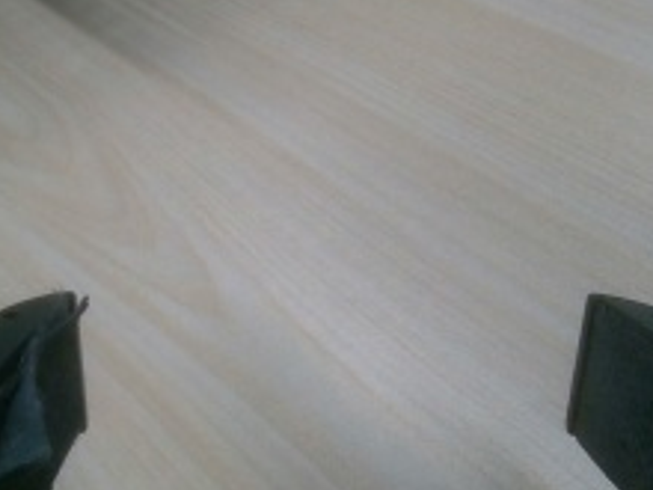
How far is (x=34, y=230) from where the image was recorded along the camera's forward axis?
18.0cm

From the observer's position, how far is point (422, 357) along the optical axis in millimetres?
144

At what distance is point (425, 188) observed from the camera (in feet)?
0.56

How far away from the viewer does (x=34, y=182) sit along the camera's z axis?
191 millimetres

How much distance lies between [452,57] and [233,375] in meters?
0.12

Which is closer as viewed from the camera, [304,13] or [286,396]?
[286,396]

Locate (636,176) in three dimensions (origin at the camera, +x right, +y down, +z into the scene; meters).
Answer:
(0.074, -0.016, 0.165)

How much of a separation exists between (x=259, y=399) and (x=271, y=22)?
135 mm

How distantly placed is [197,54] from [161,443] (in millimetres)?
133

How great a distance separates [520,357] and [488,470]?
1.02 inches

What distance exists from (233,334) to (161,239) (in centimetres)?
3.7

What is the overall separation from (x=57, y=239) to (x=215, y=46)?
8.5cm

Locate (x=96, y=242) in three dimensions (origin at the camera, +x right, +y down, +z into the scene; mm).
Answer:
(-64, -1, 175)

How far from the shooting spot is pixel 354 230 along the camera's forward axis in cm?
16.6

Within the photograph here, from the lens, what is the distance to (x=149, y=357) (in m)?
0.15

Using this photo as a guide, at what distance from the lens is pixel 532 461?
5.03 inches

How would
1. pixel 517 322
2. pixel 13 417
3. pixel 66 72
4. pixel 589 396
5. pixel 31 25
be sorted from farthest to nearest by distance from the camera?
pixel 31 25 → pixel 66 72 → pixel 517 322 → pixel 589 396 → pixel 13 417

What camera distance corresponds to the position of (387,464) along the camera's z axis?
13.1 centimetres

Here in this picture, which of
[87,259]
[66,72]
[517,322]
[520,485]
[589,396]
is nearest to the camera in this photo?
[589,396]

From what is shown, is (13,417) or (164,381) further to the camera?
(164,381)

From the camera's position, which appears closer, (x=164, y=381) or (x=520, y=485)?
(x=520, y=485)

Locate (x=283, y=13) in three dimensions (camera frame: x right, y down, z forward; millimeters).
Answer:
(-15, -78, 223)

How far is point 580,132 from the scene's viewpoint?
0.17 metres
